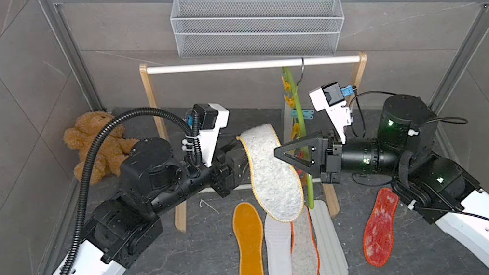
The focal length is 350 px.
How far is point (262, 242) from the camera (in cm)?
91.4
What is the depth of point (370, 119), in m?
1.214
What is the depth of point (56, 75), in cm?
101.6
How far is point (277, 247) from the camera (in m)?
0.908
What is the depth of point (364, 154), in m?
0.524
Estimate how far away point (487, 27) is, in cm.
99.8
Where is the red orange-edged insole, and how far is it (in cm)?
(379, 237), 92.5 cm
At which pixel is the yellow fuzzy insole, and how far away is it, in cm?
(248, 224), 94.6 cm
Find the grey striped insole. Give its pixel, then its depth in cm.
(334, 273), 87.0 cm
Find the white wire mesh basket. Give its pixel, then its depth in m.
(318, 27), 0.905 m
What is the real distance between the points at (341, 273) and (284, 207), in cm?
38.7
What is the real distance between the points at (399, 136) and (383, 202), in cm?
57.4
